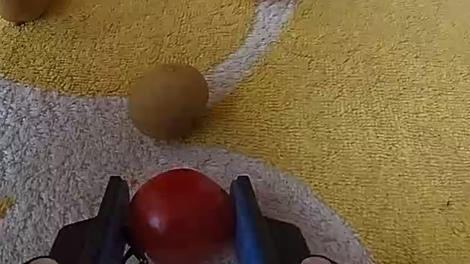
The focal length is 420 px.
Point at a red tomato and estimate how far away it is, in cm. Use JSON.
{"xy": [181, 215], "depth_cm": 10.6}
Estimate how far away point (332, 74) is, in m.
0.156
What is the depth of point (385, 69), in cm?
15.3
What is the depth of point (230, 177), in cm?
13.8
